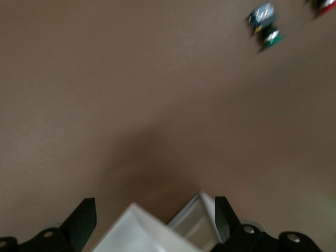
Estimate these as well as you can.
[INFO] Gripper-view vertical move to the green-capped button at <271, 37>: Up.
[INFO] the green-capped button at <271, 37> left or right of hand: Right.
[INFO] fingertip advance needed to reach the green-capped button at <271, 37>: 10.4 in.
